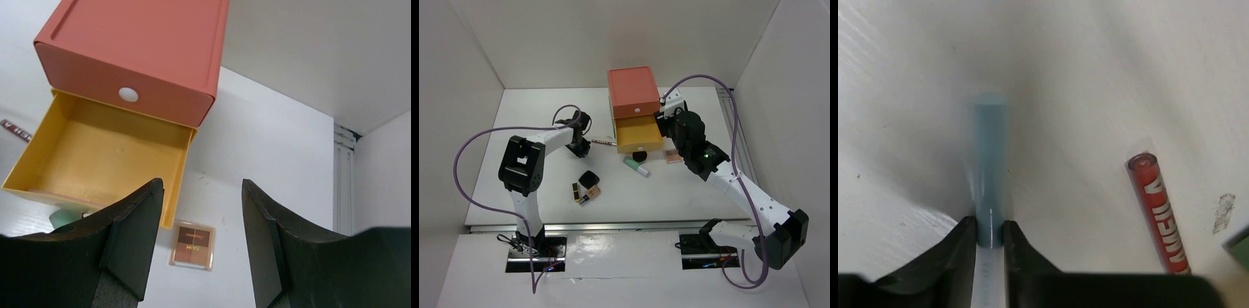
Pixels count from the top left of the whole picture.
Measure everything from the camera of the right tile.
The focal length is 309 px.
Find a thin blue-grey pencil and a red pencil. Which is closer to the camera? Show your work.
Thin blue-grey pencil: pixel (989, 148), depth ≈ 12.9 cm
Red pencil: pixel (1157, 215), depth ≈ 15.5 cm
Comparison: 12.9 < 15.5
Closer to the camera: thin blue-grey pencil
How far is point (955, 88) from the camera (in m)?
0.116
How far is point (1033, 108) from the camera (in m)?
0.125
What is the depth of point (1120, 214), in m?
0.164
